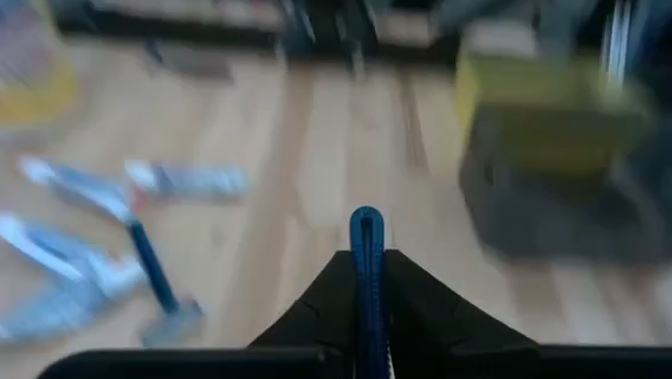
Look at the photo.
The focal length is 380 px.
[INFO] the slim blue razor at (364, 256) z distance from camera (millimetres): 102
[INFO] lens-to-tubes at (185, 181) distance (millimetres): 342
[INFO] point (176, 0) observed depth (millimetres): 671
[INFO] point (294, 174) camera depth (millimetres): 381
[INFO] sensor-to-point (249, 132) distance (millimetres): 424
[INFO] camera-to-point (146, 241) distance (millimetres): 304
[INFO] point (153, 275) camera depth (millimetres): 278
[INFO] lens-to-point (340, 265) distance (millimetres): 94
